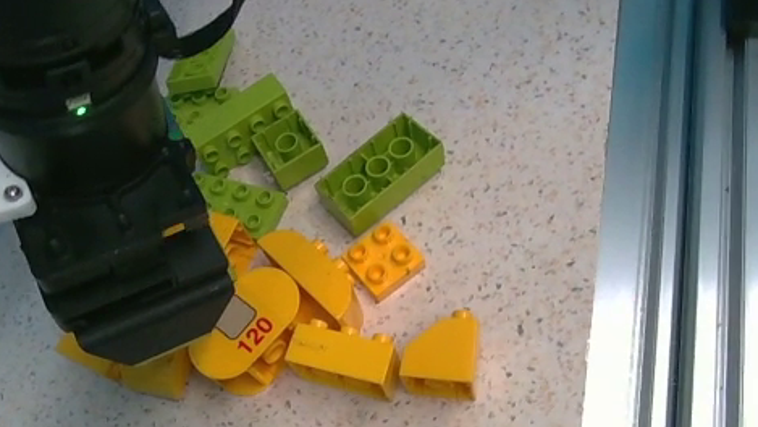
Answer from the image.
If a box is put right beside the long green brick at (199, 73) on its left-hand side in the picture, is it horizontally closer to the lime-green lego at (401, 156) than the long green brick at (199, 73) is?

no

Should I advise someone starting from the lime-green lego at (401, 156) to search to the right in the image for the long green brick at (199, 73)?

no

